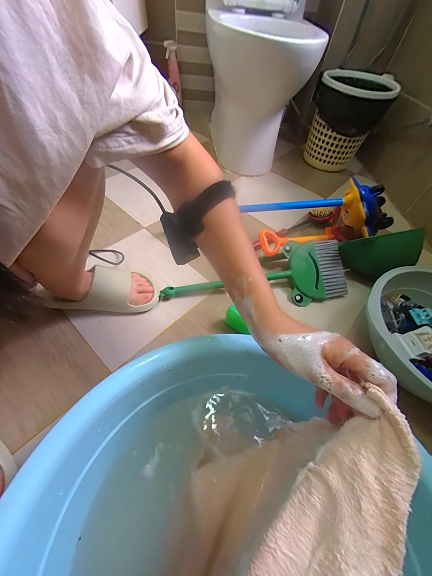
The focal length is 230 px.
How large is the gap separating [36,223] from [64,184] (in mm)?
44

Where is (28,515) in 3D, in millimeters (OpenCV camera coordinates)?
(-177, 215, 216)

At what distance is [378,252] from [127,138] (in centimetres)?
62.6

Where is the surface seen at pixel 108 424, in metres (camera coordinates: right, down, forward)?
(-0.130, 0.165, 0.276)

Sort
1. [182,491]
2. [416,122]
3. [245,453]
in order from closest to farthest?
1. [182,491]
2. [245,453]
3. [416,122]

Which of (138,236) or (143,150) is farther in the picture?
(138,236)

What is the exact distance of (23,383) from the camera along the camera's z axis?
0.417 meters

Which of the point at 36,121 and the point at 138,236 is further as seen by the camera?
the point at 138,236

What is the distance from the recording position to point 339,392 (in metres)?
0.201

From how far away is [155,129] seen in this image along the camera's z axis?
0.631 ft

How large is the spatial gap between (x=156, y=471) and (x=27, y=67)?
41.7 centimetres

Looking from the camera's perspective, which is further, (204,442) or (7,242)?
(204,442)

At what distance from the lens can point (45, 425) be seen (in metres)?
0.383

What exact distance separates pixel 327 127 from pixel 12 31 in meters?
0.992

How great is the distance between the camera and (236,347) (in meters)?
0.310

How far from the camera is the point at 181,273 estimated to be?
0.595 meters

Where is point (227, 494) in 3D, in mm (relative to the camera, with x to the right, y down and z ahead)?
(15, 281, 312)

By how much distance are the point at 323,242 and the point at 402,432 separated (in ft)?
1.679

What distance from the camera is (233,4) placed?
0.792 meters

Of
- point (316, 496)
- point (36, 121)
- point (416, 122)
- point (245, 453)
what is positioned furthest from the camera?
point (416, 122)

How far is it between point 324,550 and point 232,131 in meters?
1.037

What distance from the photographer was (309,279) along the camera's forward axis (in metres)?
0.573

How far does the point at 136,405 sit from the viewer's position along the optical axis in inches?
11.84
